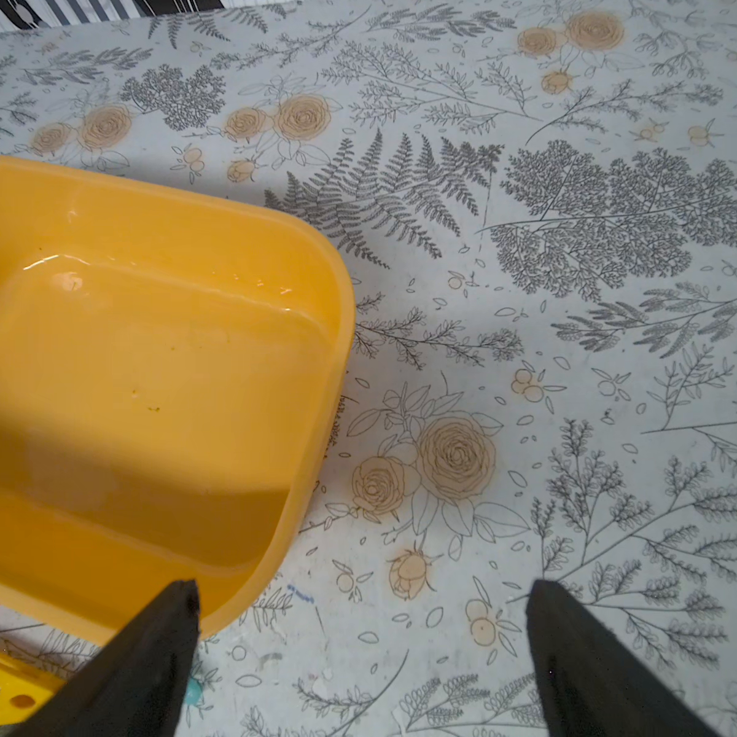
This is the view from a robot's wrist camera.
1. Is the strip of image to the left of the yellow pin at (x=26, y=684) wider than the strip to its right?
no
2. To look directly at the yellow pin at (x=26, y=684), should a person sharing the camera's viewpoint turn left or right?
left
